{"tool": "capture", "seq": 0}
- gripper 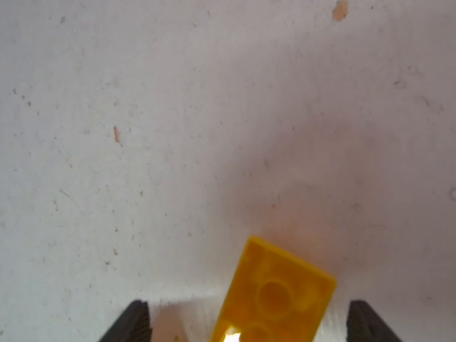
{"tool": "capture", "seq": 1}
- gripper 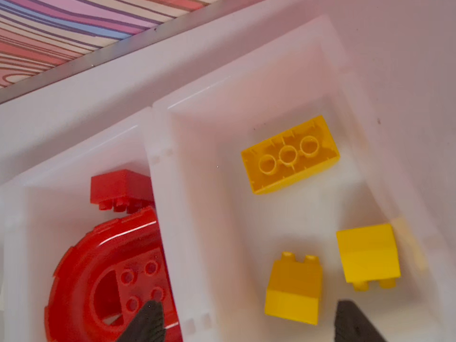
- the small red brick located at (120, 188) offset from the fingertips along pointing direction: 13.3 cm
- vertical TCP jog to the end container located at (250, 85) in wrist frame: Up by 2.3 cm
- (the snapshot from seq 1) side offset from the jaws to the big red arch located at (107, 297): Left by 8.9 cm
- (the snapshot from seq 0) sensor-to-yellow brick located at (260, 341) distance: 11.1 cm
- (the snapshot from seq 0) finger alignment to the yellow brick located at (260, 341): Right by 0.7 cm and down by 2.1 cm
